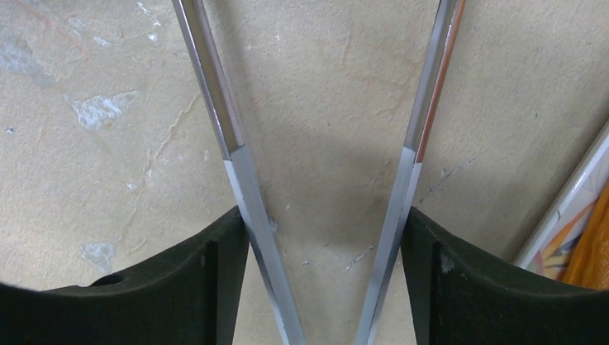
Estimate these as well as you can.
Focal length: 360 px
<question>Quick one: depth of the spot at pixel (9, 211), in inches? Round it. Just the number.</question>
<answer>7</answer>
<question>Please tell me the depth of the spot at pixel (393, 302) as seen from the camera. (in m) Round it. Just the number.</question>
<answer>0.17</answer>
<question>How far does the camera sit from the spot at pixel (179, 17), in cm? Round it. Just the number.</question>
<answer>14</answer>
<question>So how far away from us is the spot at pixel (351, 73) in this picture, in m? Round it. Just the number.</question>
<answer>0.14</answer>
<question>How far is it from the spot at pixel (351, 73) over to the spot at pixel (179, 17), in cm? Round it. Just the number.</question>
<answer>7</answer>
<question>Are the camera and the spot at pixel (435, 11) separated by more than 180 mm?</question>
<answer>no</answer>
